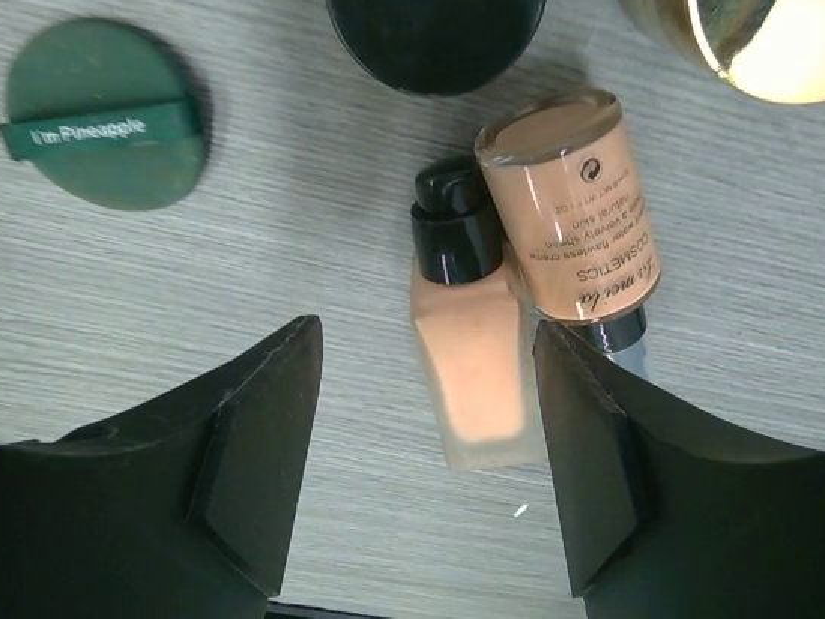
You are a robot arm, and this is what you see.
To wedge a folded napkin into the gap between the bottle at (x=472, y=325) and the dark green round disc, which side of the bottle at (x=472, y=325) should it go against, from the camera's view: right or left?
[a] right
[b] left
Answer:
b
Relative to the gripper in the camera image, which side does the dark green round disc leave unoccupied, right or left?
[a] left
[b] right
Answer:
b
